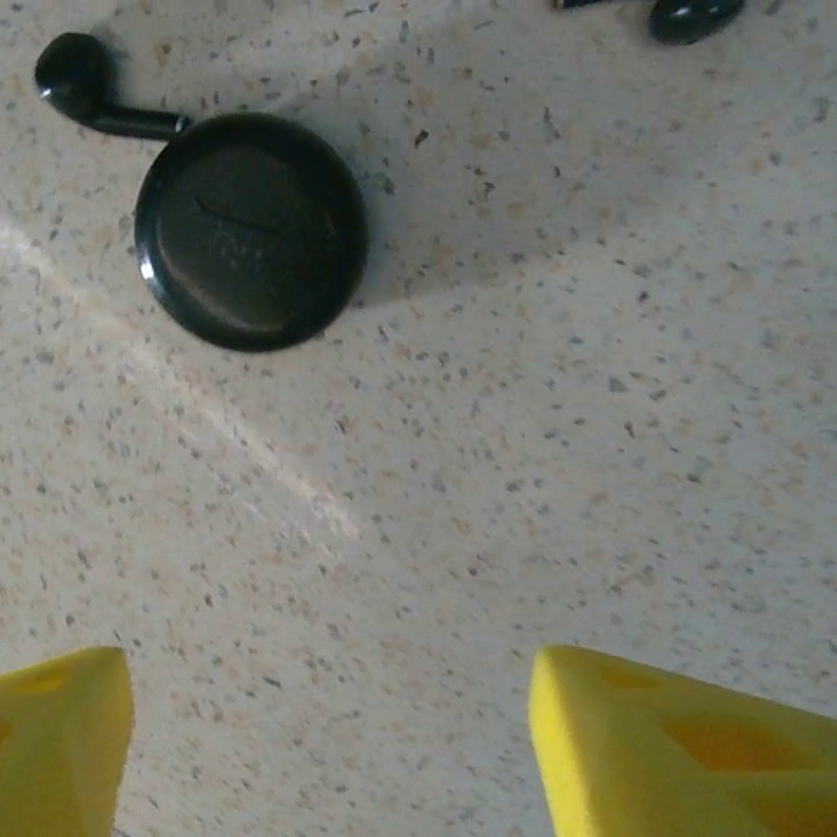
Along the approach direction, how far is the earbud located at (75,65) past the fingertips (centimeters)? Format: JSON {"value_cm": 8.9}
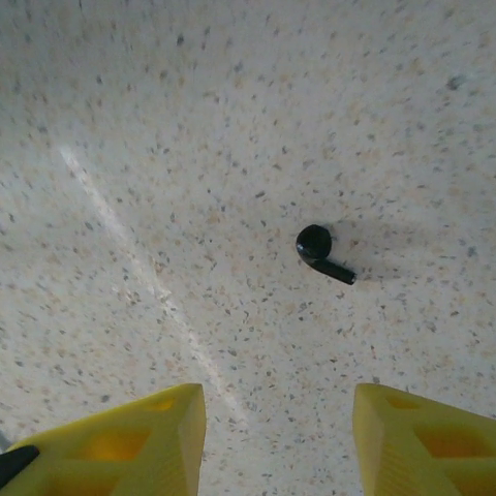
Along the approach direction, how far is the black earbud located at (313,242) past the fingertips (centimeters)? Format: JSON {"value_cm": 9.1}
